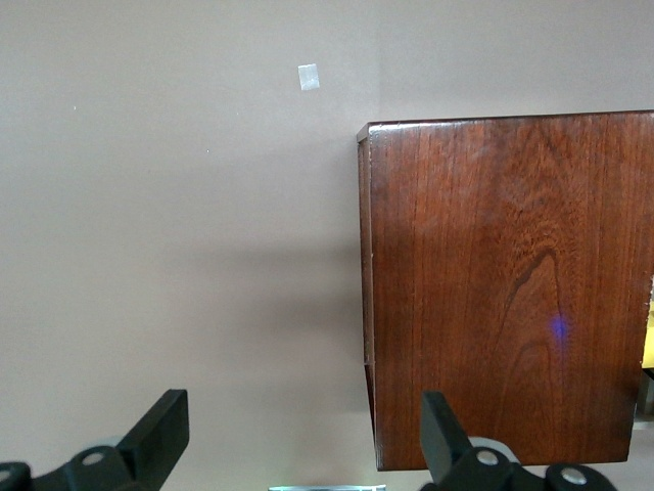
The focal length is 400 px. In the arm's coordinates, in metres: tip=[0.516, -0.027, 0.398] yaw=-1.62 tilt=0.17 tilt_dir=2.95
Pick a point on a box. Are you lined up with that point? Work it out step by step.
Box: at (501, 277)
Going straight down, the gripper lands at: (329, 220)
Offset right in the image ≈ 0.160 m
Offset up in the image ≈ -0.017 m
Image right, in the arm's axes = (cos(yaw), sin(yaw)) = (cos(-1.62), sin(-1.62)) = (-0.049, -0.999)
Image up, in the arm's axes = (-sin(yaw), cos(yaw)) = (0.999, -0.049)
Move = offset right × image right + offset up × image up = 0.160 × (-0.049, -0.999) + (-0.017) × (0.999, -0.049) = (-0.025, -0.159) m
Target = tip + move = (0.516, -0.027) + (-0.025, -0.159) = (0.491, -0.186) m
Distance to move = √((-0.025)² + (-0.159)²) = 0.161 m
Lined up (within 0.02 m)? 0.161 ≥ 0.02, so no
